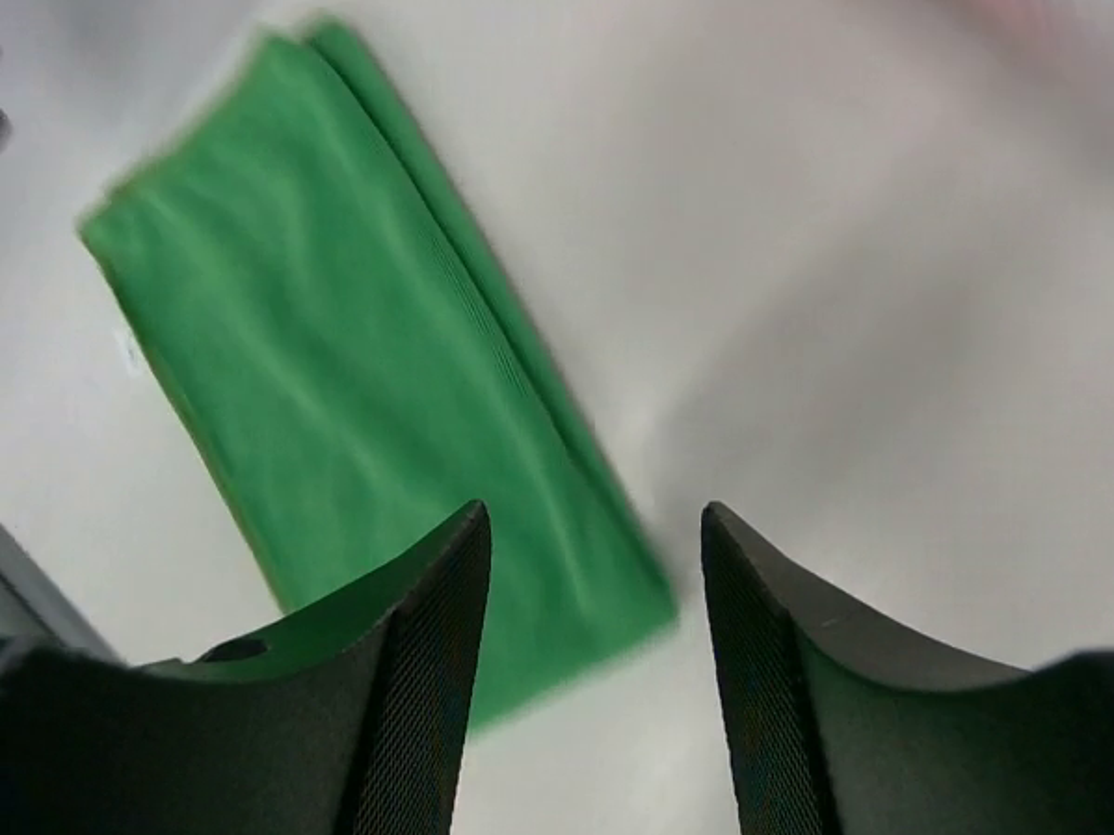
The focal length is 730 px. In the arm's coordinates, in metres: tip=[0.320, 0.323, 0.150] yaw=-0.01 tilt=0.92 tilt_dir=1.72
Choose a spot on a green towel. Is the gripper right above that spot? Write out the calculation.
Green towel: at (348, 359)
Going straight down, the gripper lands at: (674, 474)
Gap right in the picture ≈ -0.134 m
Gap up in the picture ≈ 0.047 m
Picture right, in the arm's axes = (cos(yaw), sin(yaw)) = (cos(-0.01), sin(-0.01)) = (1.000, -0.010)
Picture up, in the arm's axes = (-sin(yaw), cos(yaw)) = (0.010, 1.000)
Move = gap right * picture right + gap up * picture up = -0.134 * (1.000, -0.010) + 0.047 * (0.010, 1.000) = (-0.134, 0.048) m
New position = tip + move = (0.320, 0.323) + (-0.134, 0.048) = (0.186, 0.371) m
Distance to move = sqrt((-0.134)^2 + 0.048^2) = 0.142 m
Lined up (within 0.02 m)? 0.142 >= 0.02, so no
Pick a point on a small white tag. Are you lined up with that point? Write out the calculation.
Small white tag: at (131, 350)
Going straight down, the gripper lands at: (674, 474)
Gap right in the picture ≈ -0.254 m
Gap up in the picture ≈ 0.055 m
Picture right, in the arm's axes = (cos(yaw), sin(yaw)) = (cos(-0.01), sin(-0.01)) = (1.000, -0.010)
Picture up, in the arm's axes = (-sin(yaw), cos(yaw)) = (0.010, 1.000)
Move = gap right * picture right + gap up * picture up = -0.254 * (1.000, -0.010) + 0.055 * (0.010, 1.000) = (-0.253, 0.058) m
New position = tip + move = (0.320, 0.323) + (-0.253, 0.058) = (0.067, 0.381) m
Distance to move = sqrt((-0.253)^2 + 0.058^2) = 0.260 m
Lined up (within 0.02 m)? 0.260 >= 0.02, so no
